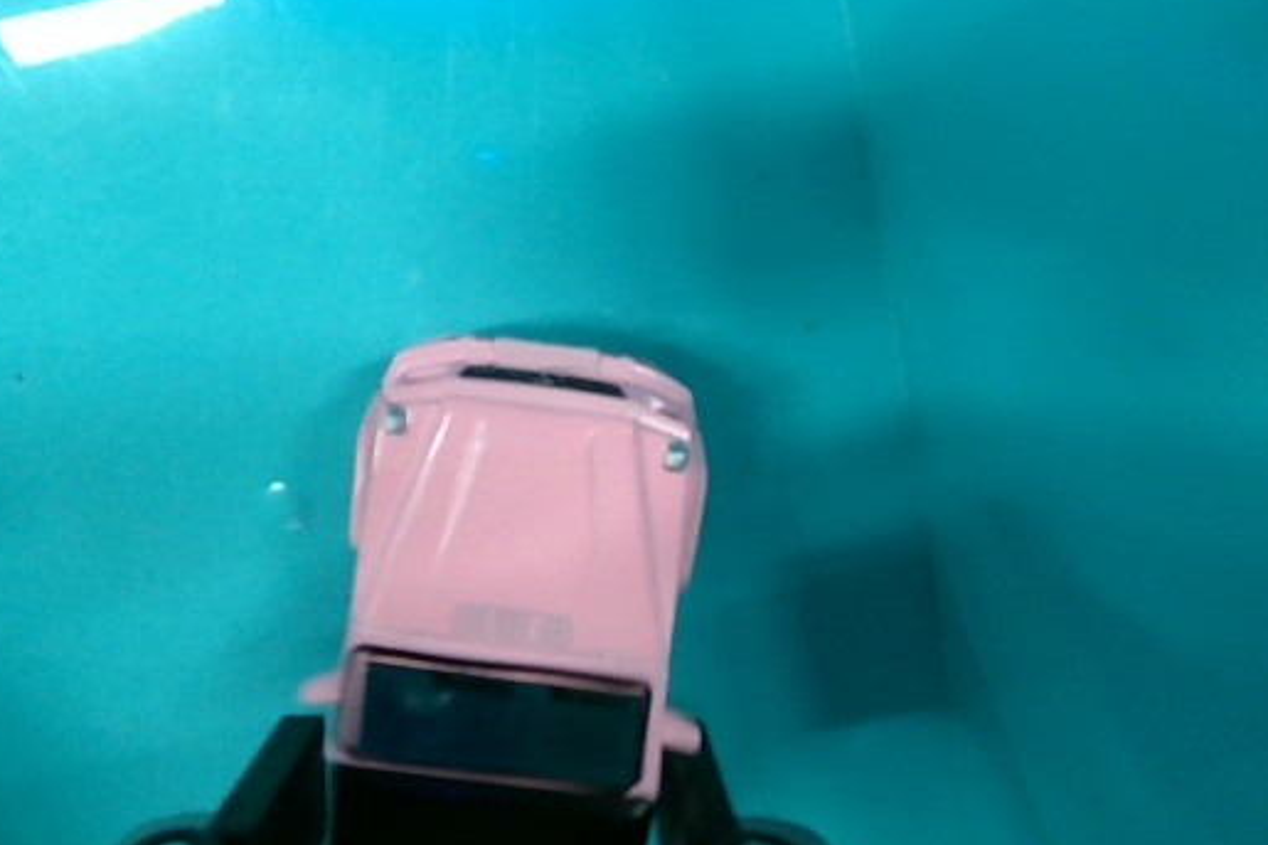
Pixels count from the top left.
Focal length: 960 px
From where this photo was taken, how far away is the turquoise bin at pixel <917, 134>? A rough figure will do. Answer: About 13 cm.
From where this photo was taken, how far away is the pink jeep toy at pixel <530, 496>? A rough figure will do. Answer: About 14 cm.
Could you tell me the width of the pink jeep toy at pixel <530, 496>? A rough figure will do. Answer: Close to 5 cm.
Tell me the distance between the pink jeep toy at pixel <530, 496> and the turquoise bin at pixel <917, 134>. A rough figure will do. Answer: Best guess: 8 cm.
